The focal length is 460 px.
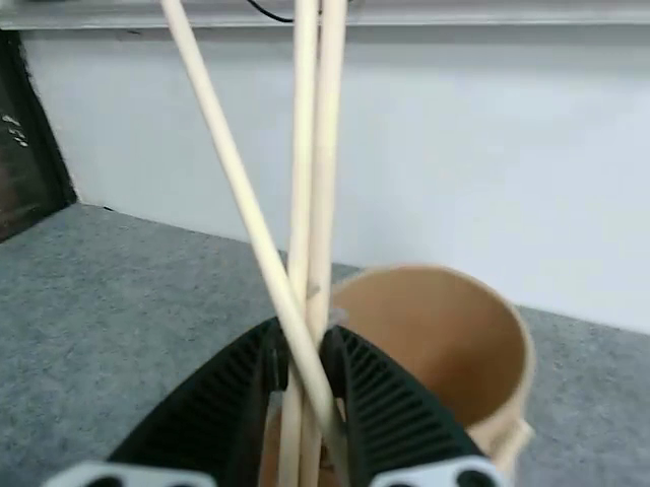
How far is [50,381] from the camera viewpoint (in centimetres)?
36.4

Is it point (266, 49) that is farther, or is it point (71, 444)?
point (266, 49)

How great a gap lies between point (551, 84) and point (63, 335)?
44.7 cm

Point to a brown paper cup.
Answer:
(447, 346)

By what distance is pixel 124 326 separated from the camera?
41.5 centimetres

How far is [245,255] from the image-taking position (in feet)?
1.640

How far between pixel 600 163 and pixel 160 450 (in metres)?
0.349

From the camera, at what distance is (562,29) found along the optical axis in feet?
0.988

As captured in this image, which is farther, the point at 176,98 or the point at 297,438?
the point at 176,98

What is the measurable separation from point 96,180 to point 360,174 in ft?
1.223

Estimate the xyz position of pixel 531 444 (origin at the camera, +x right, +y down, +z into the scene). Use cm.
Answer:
(12.7, 13.3, 30.3)

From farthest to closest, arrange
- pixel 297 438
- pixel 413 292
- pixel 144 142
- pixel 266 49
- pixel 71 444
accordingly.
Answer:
pixel 144 142 → pixel 266 49 → pixel 71 444 → pixel 413 292 → pixel 297 438

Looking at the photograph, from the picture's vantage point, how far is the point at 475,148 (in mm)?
368

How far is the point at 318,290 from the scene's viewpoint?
0.122m

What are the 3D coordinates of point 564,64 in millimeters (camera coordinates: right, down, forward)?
(152, -122, 312)

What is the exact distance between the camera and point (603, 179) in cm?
33.7

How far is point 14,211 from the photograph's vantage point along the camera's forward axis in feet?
1.838

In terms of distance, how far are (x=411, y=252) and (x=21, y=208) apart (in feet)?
1.578
